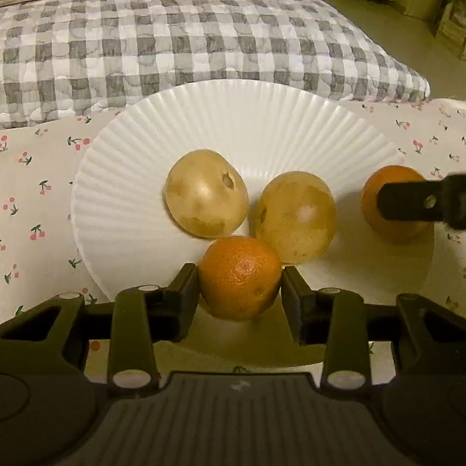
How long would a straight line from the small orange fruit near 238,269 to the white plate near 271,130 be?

It comes to 6.0 inches.

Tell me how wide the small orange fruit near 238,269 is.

Something like 1.2 inches.

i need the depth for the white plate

It's about 10.3 inches away.

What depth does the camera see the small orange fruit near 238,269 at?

It's about 5.1 inches away.

